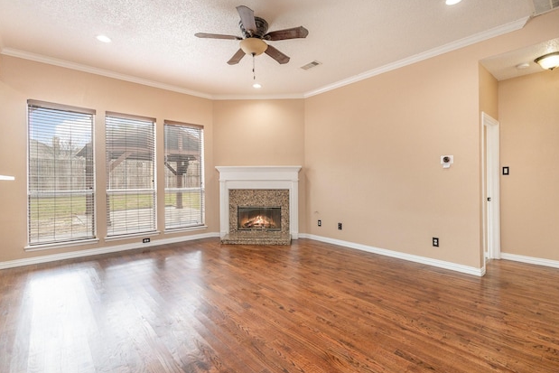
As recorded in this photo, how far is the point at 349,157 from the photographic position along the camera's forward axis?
15.6 feet

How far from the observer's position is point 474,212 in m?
3.30

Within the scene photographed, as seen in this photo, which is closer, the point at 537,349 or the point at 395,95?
the point at 537,349

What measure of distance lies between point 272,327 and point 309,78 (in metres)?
4.03

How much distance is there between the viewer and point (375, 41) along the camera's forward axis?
3409 mm

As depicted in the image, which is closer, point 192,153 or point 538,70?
point 538,70

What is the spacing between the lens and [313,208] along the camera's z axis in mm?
5407

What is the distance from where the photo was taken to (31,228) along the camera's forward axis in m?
3.80

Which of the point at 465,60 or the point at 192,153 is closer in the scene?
the point at 465,60

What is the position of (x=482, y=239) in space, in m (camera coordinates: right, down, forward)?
(2.62, 0.69, 3.32)

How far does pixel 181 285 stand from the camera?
9.94 feet

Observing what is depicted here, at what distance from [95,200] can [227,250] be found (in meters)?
2.32

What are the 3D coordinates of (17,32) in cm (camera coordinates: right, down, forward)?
(-322, -189, 319)

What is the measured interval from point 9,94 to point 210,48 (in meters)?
2.88

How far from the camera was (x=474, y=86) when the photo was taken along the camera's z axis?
330 centimetres

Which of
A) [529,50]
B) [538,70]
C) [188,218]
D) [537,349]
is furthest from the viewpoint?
[188,218]

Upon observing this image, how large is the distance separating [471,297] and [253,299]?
2287 mm

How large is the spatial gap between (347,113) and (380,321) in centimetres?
358

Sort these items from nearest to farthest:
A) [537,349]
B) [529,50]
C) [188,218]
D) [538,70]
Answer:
1. [537,349]
2. [529,50]
3. [538,70]
4. [188,218]

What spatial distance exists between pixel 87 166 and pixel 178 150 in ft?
5.03

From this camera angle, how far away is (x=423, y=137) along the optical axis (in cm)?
377

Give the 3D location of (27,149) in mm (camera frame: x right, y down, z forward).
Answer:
(-3645, -534, 3748)

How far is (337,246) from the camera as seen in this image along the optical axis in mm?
4841
